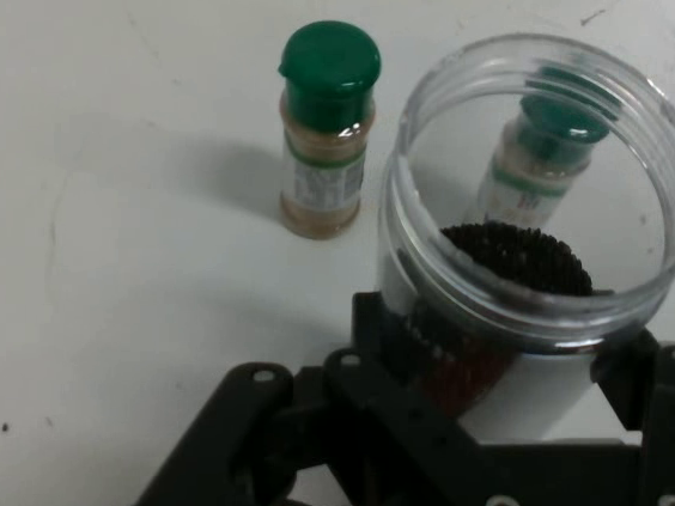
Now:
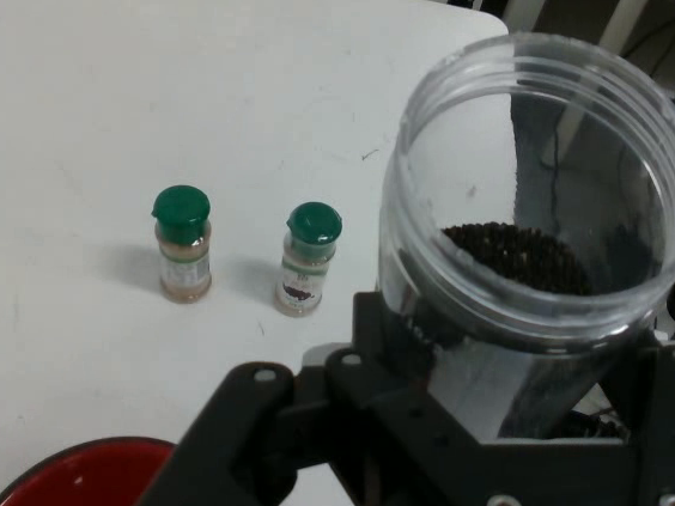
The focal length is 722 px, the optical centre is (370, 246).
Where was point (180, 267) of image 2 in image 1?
[318, 175]
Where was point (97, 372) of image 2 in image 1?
[180, 348]
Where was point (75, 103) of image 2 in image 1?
out of view
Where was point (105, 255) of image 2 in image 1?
[195, 158]
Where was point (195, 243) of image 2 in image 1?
[346, 133]
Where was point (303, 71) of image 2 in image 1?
out of view
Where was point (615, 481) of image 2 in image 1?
on the gripper
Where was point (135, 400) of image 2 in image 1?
hidden
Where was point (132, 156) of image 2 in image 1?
[235, 11]
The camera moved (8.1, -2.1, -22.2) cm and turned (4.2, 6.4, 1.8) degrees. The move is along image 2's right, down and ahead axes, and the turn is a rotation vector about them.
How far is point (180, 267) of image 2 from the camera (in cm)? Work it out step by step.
In image 1: (318, 175)
Lens distortion: small
Corrected for the turn = (318, 175) rotated by (-4.2, -6.4, -1.8) degrees = (235, 231)
Disparity in x = 235 - 180 = 55 px
Pixels from centre = 235 - 370 = -135 px
Depth = (focal length * move right - pixels from centre * move ahead) / disparity = (722 * 8.1 - (-135) * (-22.2)) / 55 = (5848.2 - 2997) / 55 = 2851.2 / 55 = 51.8 cm
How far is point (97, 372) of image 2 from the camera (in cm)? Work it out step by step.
In image 1: (180, 348)
Lens distortion: small
Corrected for the turn = (180, 348) rotated by (-4.2, -6.4, -1.8) degrees = (92, 415)
Disparity in y = 415 - 372 = 43 px
Pixels from centre = 415 - 246 = 169 px
Depth = (focal length * move down - pixels from centre * move ahead) / disparity = (722 * (-2.1) - 169 * (-22.2)) / 43 = (-1516.2 - (-3751.8)) / 43 = 2235.6 / 43 = 52.0 cm
